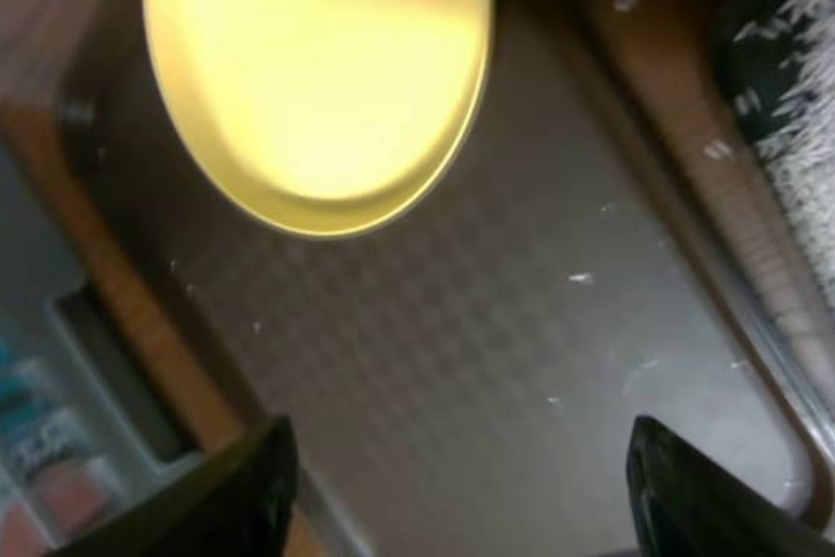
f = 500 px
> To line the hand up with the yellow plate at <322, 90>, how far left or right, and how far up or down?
Left by 0.067 m, up by 0.052 m
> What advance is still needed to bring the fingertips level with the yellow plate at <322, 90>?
~0.188 m
